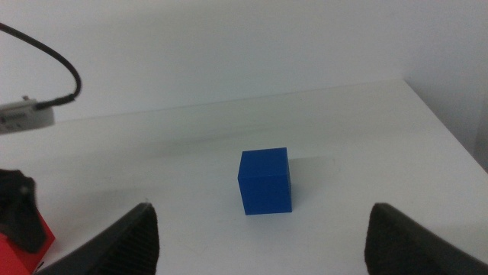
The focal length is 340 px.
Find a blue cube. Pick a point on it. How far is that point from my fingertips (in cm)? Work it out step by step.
Where the fingertips would meet: at (263, 228), depth ≈ 11.9 cm
Blue cube: at (265, 181), depth ≈ 33.4 cm
Forward = object depth - fingertip depth = 33.4 - 11.9 = 21.5 cm
Right of the fingertips ≈ 1.4 cm
Down from the fingertips ≈ 1.2 cm
Distance = √(forward² + right² + down²) = √(21.5² + 1.4² + 1.2²) = 21.6 cm
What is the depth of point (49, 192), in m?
0.466
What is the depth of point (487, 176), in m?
0.365
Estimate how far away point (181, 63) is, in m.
0.626
